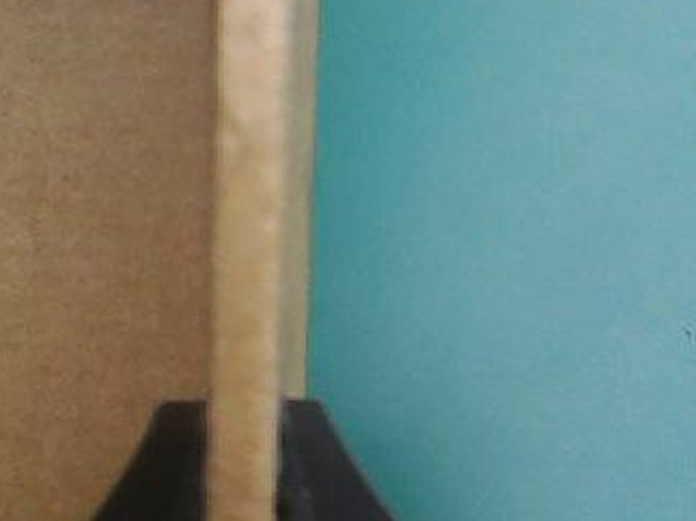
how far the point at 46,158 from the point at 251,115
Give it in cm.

10.2 centimeters

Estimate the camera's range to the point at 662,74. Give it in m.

0.459 meters

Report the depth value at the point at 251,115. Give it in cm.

7.7 centimeters

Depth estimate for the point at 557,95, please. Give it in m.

0.463 meters

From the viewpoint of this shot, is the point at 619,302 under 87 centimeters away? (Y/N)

Y

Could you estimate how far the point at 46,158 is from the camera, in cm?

17.0 centimeters

